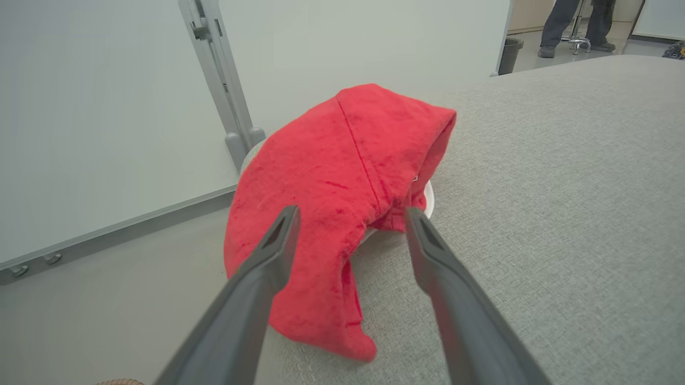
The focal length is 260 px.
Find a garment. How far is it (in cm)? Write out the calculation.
Pixel: (345, 164)
Edge pixels: (284, 334), (370, 84)
Span in the image = √((370 − 284)² + (334 − 84)²) = 264 px
Real span ≈ 17.6 cm
Distance = focal length × real span ÷ span in the image = 260 × 17.6 ÷ 264 = 17.3 cm
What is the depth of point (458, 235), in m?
0.201
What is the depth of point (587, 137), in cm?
28.4
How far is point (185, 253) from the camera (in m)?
0.708
